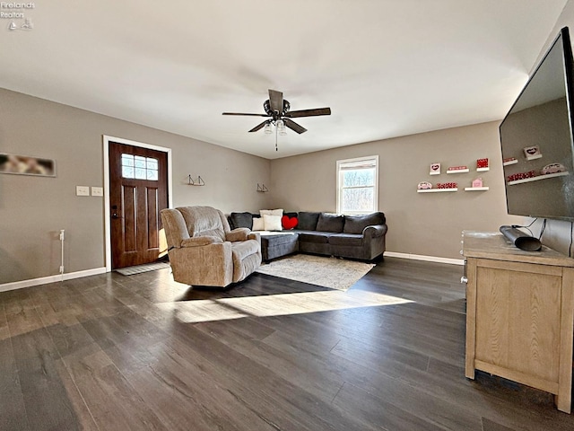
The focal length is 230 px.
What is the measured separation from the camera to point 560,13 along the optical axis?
1.68m

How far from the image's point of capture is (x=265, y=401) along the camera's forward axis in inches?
47.2

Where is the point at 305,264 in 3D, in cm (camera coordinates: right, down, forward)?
(33, 87, 404)

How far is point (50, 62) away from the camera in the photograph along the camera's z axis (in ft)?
7.39

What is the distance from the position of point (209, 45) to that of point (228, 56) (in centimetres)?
19

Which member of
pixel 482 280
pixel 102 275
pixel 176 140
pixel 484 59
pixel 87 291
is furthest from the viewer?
pixel 176 140

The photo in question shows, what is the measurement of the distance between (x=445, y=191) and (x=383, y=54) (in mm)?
2992

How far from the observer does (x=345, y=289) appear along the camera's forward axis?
282 cm

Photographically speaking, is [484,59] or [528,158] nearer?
[528,158]

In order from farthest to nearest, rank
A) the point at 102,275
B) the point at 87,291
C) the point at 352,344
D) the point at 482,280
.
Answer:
the point at 102,275 → the point at 87,291 → the point at 352,344 → the point at 482,280

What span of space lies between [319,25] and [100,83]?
258 centimetres

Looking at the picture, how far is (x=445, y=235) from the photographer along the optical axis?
4125 mm

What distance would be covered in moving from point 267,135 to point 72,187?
317 cm

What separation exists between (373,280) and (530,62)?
286 centimetres

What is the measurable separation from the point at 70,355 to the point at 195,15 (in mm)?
2620

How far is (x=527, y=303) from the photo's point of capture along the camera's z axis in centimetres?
121

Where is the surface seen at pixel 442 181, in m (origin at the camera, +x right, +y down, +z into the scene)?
(2.85, -0.62, 4.15)

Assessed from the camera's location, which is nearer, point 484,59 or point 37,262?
point 484,59

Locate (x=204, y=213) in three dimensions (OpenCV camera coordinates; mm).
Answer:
(-1248, -34, 3408)

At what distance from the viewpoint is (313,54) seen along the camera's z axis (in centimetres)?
213

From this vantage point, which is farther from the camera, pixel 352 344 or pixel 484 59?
pixel 484 59

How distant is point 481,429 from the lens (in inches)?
40.6

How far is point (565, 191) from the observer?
3.83ft
